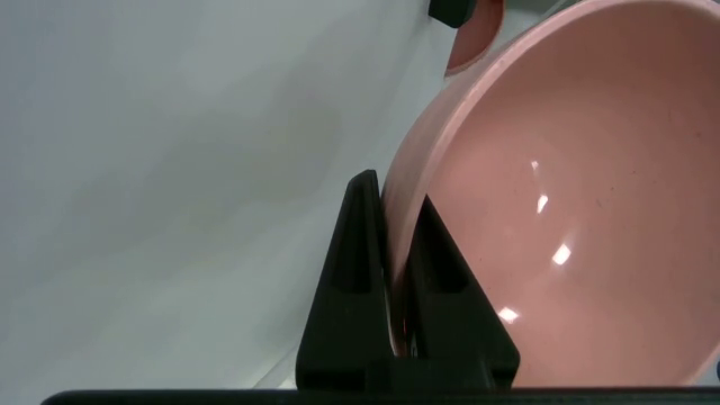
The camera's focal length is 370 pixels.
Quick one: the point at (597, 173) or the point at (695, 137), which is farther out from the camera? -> the point at (597, 173)
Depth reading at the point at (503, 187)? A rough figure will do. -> roughly 0.15m
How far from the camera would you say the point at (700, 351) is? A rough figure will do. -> roughly 0.14m
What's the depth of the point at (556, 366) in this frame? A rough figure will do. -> roughly 0.15m
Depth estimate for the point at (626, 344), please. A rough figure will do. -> roughly 0.15m
